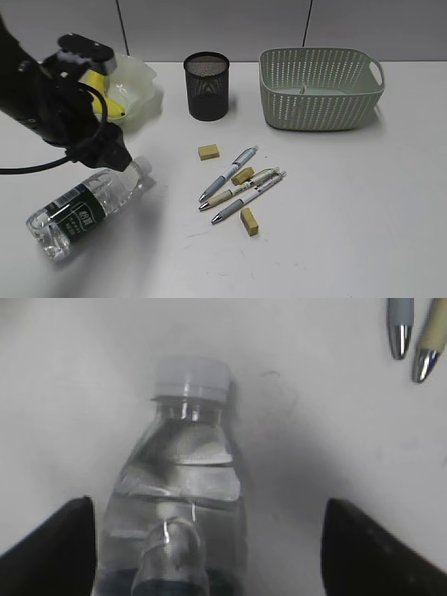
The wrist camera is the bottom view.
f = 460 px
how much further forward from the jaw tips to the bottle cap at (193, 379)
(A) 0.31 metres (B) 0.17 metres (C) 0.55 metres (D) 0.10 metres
(D) 0.10 metres
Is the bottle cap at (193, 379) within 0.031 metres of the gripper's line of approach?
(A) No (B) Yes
(B) Yes
